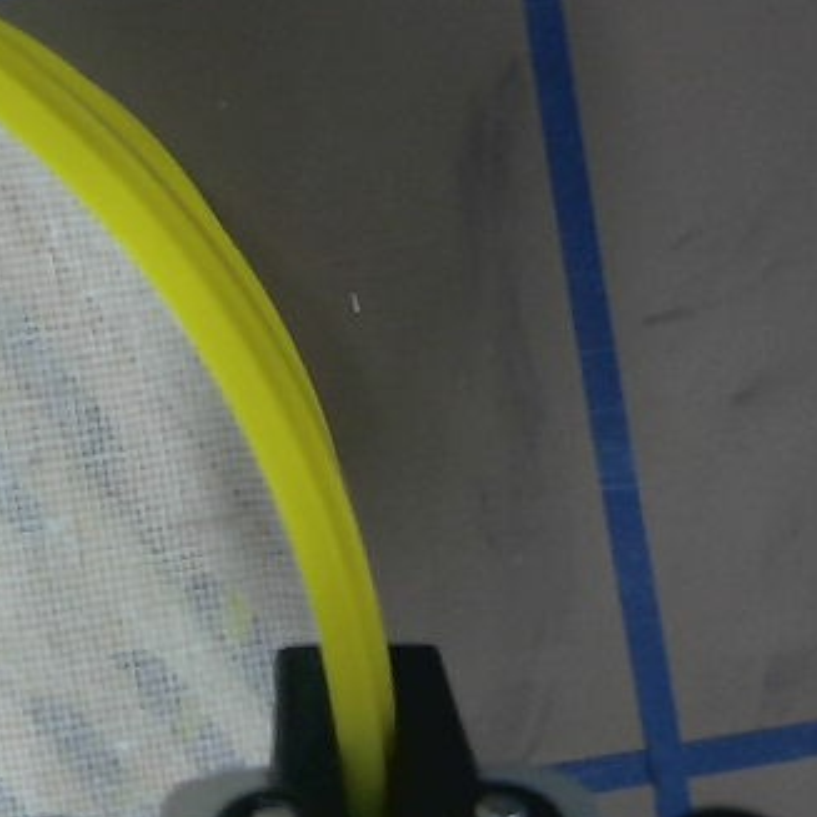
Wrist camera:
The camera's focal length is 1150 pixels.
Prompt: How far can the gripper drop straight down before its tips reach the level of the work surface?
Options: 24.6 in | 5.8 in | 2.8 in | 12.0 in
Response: 5.8 in

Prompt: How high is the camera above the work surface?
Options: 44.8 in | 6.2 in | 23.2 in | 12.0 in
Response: 12.0 in

